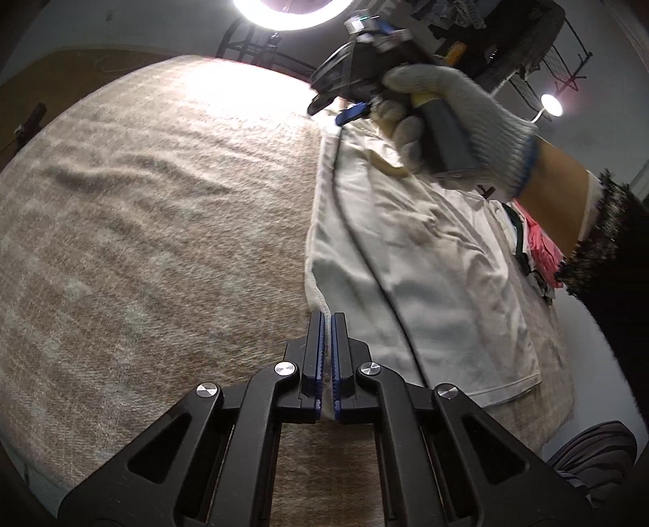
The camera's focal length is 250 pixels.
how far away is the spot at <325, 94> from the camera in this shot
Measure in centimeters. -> 20.3
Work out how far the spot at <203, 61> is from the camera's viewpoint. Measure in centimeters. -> 30.6
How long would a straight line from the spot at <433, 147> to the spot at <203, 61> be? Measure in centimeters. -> 43.2
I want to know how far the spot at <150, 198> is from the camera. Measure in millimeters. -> 130
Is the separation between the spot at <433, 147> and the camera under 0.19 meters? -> Yes
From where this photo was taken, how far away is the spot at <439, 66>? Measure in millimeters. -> 119
